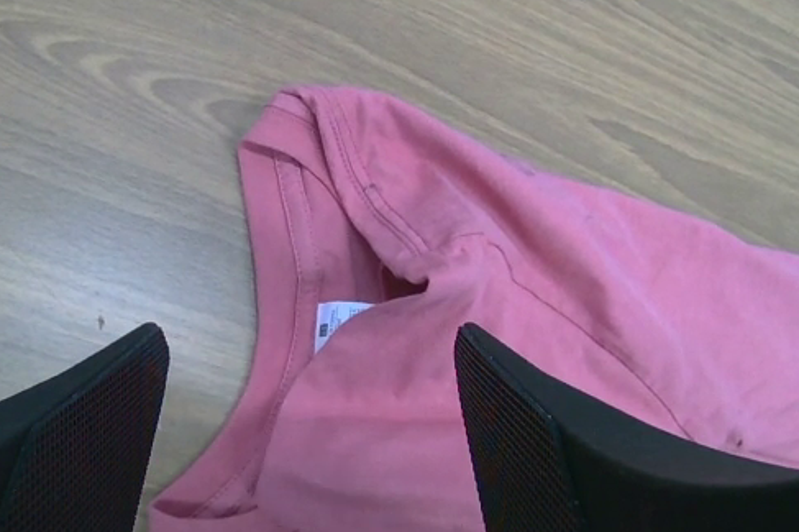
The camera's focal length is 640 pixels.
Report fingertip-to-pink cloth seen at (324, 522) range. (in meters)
0.147 m

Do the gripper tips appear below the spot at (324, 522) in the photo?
no

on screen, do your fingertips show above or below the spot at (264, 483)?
above

